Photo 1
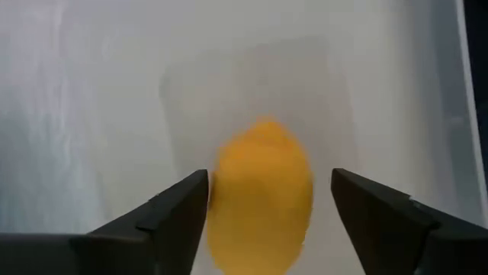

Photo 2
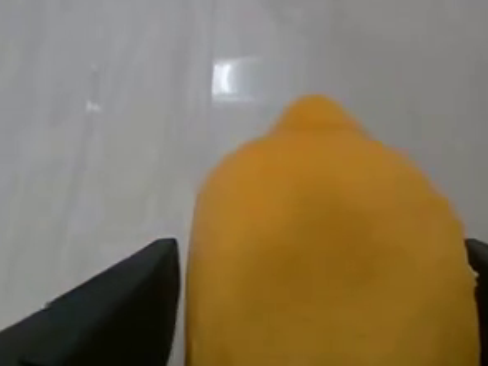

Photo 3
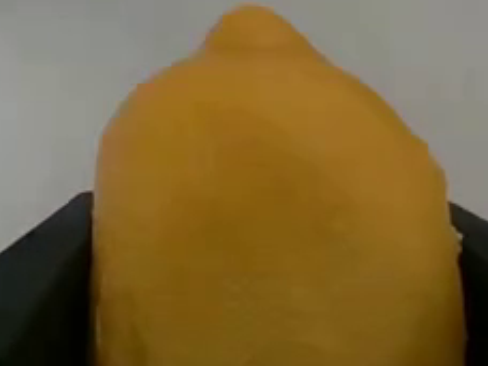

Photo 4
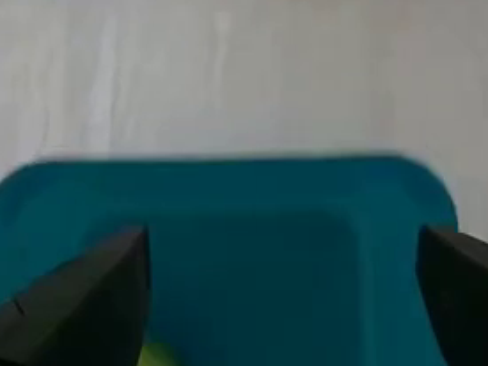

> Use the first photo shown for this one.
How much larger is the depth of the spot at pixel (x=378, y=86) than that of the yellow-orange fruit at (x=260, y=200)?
5.4 cm
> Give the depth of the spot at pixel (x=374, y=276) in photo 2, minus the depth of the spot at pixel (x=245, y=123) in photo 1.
-7.4 cm
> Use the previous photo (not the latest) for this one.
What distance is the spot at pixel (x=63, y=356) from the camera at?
7.8 cm
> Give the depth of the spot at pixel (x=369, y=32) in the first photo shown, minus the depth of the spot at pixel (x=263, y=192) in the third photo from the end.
7.3 cm
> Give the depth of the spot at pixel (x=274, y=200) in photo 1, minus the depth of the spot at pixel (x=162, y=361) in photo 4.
-6.9 cm
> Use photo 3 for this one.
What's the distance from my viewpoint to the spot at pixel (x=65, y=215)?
9.6 cm
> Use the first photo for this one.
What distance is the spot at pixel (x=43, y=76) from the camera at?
13.8 cm
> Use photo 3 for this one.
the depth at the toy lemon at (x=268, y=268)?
7.2 cm
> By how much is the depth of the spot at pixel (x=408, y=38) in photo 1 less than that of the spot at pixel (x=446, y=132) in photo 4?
7.3 cm
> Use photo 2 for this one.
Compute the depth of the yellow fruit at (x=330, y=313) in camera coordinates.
7.2 cm
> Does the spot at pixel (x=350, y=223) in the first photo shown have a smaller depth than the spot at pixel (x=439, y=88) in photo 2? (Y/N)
Y
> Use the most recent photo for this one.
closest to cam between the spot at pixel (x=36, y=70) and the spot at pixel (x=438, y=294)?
the spot at pixel (x=438, y=294)
